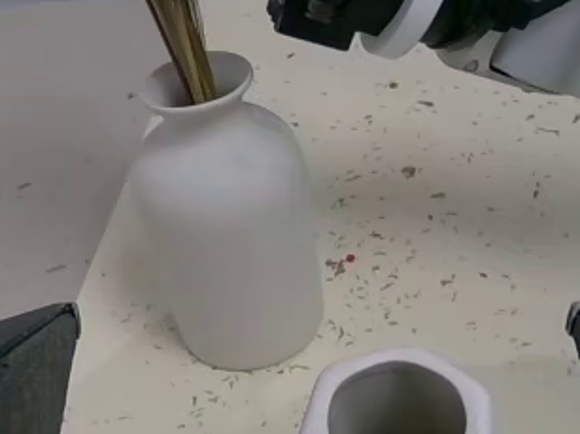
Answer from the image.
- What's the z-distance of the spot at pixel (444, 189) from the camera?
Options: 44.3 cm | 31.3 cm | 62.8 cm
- 44.3 cm
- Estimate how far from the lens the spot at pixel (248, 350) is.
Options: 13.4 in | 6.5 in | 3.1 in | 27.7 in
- 13.4 in
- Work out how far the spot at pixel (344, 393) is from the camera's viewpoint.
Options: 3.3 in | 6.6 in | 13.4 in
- 6.6 in
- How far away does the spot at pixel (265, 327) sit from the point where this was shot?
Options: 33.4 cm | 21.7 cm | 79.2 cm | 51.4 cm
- 33.4 cm
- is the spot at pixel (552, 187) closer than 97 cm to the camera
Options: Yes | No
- Yes
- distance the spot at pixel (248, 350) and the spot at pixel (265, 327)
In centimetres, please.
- 1.6 cm
